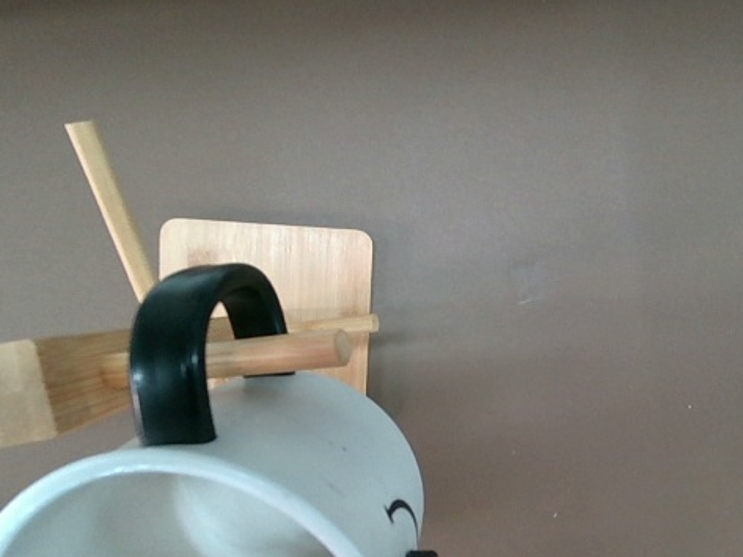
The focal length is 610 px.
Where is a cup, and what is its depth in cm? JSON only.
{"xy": [241, 523], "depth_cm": 21.2}
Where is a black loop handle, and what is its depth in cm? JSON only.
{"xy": [175, 311], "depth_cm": 12.9}
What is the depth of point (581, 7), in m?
0.47
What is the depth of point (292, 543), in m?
0.21
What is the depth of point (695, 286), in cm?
50.2
